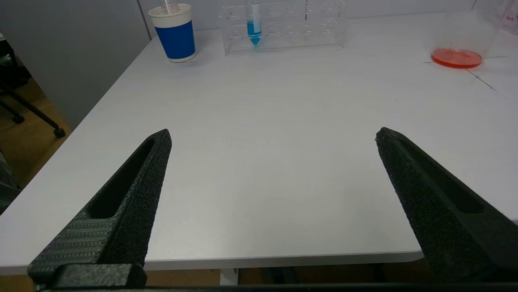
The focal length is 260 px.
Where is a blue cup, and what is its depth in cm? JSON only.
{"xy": [175, 34], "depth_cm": 48.3}
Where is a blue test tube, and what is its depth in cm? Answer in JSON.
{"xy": [254, 24], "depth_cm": 51.0}
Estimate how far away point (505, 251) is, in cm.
6.2
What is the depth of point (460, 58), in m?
0.412
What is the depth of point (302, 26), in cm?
59.8
